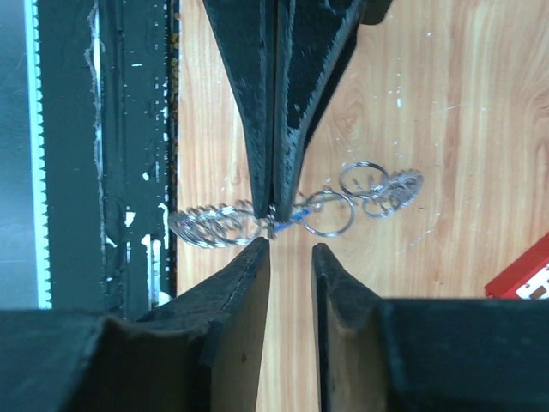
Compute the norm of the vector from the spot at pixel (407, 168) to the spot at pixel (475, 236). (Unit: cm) Close to 9.8 centimetres.
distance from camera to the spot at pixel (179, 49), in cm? The depth is 35.2 centimetres.
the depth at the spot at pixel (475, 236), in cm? Looks like 35.3 centimetres.
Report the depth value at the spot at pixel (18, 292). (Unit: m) The depth is 0.384 metres.
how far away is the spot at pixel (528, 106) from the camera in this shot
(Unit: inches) 13.3 inches, roughly.
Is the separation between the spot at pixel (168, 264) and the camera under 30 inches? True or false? true
